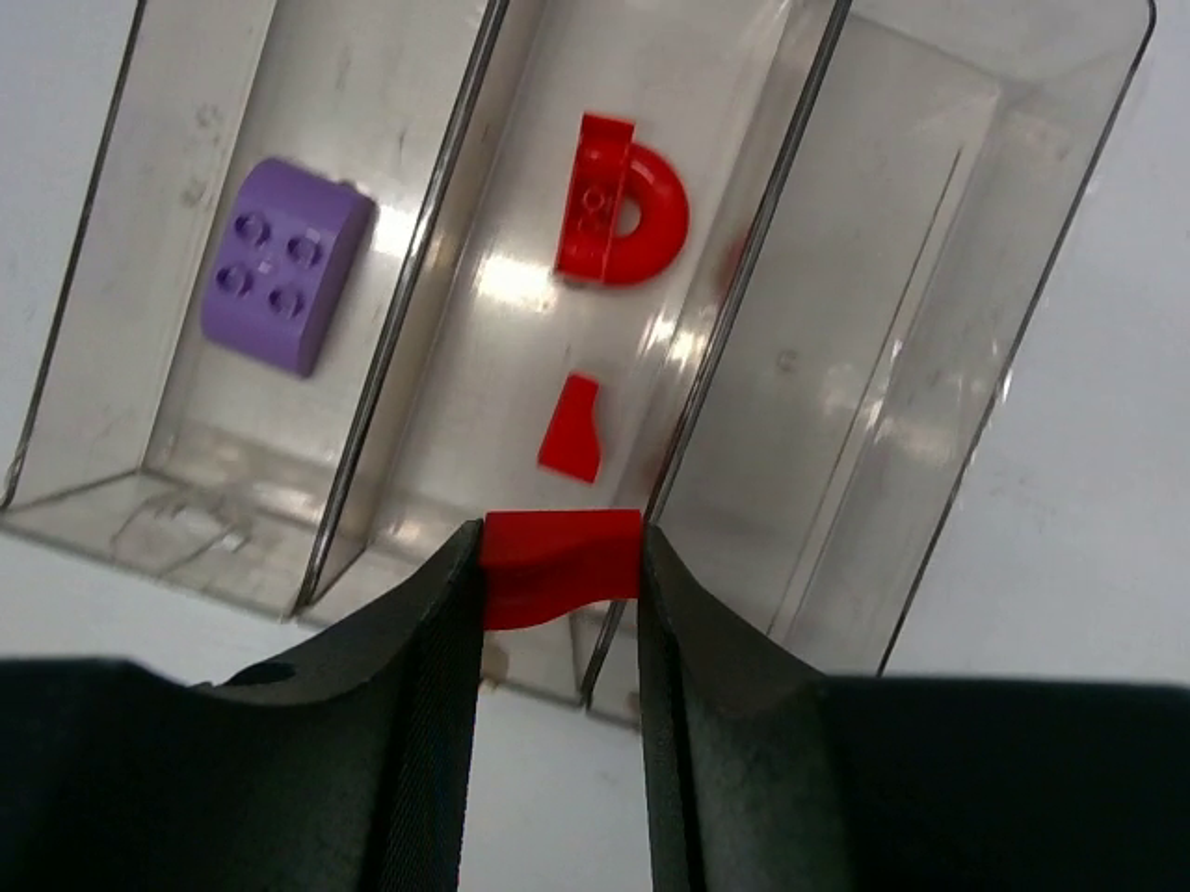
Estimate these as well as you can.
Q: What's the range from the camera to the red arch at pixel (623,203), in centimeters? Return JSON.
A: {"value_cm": 23.0}
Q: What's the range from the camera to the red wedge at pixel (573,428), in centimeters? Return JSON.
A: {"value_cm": 22.9}
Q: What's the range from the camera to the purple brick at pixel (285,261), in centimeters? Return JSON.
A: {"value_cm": 21.3}
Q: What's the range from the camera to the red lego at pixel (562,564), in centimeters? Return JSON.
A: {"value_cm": 13.8}
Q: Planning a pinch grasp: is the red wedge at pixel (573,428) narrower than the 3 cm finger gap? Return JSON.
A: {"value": true}
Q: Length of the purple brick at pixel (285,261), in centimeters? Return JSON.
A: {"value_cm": 5.9}
